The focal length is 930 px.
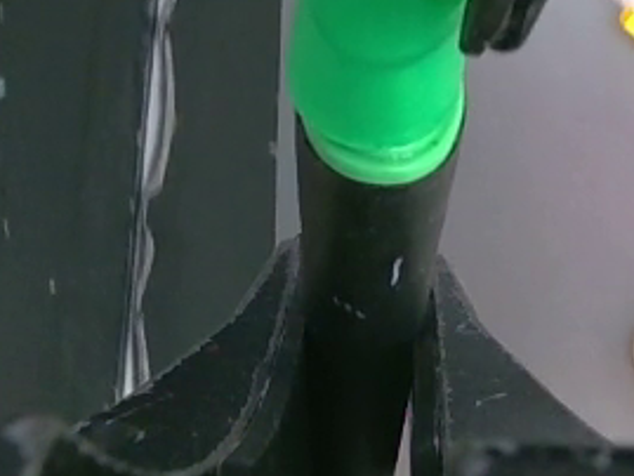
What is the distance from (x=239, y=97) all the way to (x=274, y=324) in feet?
0.802

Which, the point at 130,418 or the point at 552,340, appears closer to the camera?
the point at 130,418

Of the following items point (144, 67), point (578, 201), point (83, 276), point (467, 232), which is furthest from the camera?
point (578, 201)

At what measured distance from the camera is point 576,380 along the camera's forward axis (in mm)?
449

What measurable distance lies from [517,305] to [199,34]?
196mm

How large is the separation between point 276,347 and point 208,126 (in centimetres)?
23.9

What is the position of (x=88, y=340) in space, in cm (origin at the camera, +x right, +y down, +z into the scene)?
(-6.9, 3.1, 29.4)

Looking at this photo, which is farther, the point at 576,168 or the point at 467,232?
the point at 576,168

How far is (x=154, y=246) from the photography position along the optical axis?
0.312m

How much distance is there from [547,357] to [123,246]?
223 mm

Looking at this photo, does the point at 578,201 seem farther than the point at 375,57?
Yes

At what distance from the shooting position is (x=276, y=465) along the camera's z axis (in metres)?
0.087

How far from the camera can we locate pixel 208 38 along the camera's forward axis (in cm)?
34.0

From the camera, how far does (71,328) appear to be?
0.291 metres

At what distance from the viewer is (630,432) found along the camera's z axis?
1.538 ft

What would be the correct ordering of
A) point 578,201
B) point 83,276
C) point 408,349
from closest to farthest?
point 408,349
point 83,276
point 578,201

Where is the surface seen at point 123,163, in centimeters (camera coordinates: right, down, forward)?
(-6.3, -2.5, 31.1)

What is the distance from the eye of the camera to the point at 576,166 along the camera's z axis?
19.14 inches

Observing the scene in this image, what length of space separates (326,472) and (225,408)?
45mm

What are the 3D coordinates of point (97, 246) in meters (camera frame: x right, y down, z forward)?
(-0.068, 0.002, 0.301)

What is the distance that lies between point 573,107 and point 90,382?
1.029 feet

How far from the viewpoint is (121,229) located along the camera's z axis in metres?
0.306

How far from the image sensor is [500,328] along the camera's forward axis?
420mm
